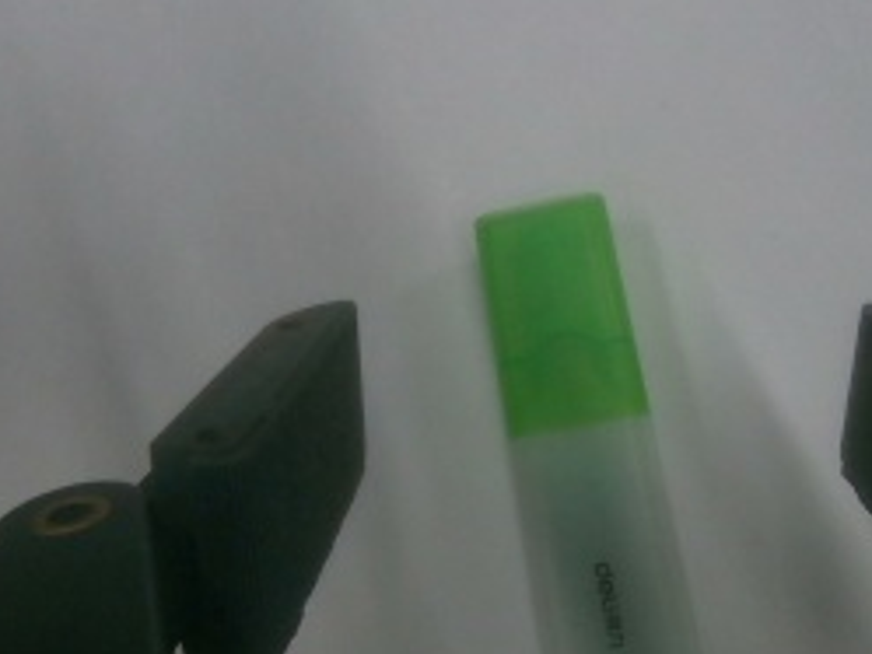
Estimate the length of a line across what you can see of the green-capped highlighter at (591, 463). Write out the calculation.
Real size ≈ 2.3 cm
Edge pixels: (515, 477), (653, 453)
Size in the image = √((653 − 515)² + (477 − 453)²) = 140 px
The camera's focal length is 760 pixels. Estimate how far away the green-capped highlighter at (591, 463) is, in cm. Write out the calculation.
Depth = focal length × real size / size in the image = 760 × 2.3 / 140 = 12.5 cm
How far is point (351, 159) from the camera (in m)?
0.162
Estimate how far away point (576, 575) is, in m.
0.120
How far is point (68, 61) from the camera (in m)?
0.178
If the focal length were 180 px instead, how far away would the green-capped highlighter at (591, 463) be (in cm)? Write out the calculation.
Depth = focal length × real size / size in the image = 180 × 2.3 / 140 = 3.0 cm
